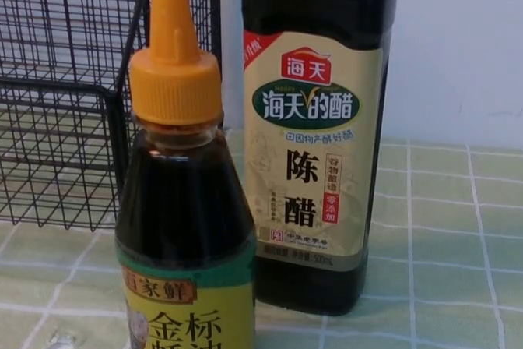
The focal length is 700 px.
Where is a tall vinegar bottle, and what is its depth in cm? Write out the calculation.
Pixel: (310, 146)
Endpoints: (244, 144), (378, 144)
Apparent span = 378 − 244 = 134 px
Actual span ≈ 6.5 cm
Depth = focal length × actual span / apparent span = 700 × 6.5 / 134 = 34.0 cm
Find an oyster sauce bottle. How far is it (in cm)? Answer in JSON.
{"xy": [186, 270], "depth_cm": 27.7}
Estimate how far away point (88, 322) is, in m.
0.375
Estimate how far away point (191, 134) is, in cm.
25.7
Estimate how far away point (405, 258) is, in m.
0.446
